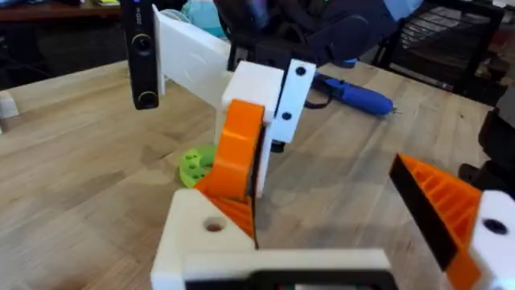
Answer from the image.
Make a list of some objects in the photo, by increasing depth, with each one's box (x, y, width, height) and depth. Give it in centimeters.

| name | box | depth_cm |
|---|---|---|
| green round plastic part | [179, 145, 37, 43] | 40.4 |
| blue screwdriver | [306, 73, 90, 43] | 63.3 |
| black mesh chair | [373, 0, 131, 96] | 146.1 |

